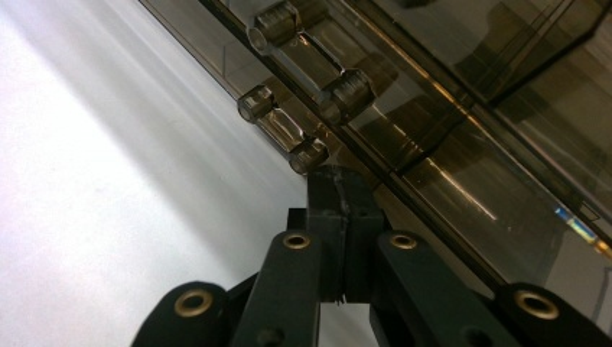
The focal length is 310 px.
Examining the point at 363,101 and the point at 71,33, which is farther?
the point at 71,33

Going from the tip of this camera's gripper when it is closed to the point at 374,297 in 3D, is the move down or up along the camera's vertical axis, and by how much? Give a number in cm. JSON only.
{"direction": "down", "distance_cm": 2.1}

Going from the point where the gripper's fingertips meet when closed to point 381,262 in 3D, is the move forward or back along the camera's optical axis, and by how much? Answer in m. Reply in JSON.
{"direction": "back", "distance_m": 0.047}

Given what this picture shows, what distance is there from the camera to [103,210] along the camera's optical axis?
101 millimetres

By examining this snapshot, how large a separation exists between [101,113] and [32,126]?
0.021 metres

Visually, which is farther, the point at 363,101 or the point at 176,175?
the point at 176,175

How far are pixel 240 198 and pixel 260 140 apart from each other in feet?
0.082

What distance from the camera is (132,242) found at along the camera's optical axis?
0.325 feet

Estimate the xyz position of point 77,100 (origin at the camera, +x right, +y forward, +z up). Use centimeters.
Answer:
(-8.4, 11.4, 2.7)

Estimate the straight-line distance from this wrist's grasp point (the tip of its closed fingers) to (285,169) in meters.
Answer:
0.021

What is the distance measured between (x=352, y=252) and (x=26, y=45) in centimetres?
14.2

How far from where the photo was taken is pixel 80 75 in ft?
0.389

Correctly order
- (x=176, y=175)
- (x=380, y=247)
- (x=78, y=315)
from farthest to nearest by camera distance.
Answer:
1. (x=176, y=175)
2. (x=78, y=315)
3. (x=380, y=247)

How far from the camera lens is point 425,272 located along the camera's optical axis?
2.32 inches

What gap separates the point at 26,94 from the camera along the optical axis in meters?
0.111

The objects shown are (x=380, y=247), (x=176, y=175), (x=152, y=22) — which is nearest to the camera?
(x=380, y=247)

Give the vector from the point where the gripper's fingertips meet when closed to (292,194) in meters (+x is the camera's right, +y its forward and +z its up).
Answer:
(-0.014, 0.004, 0.001)

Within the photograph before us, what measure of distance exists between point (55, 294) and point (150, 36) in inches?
4.04

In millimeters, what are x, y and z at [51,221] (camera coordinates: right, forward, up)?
(-78, 96, -15)

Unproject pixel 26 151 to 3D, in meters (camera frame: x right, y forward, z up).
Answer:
(-0.092, 0.103, 0.008)

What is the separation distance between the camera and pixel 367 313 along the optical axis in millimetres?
105

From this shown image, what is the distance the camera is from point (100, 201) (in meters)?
0.102

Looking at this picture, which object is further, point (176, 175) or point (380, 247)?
point (176, 175)

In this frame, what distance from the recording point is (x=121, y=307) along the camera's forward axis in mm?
92

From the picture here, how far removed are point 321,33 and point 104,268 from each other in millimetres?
92

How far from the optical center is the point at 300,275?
0.192ft

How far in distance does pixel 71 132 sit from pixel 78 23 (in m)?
0.051
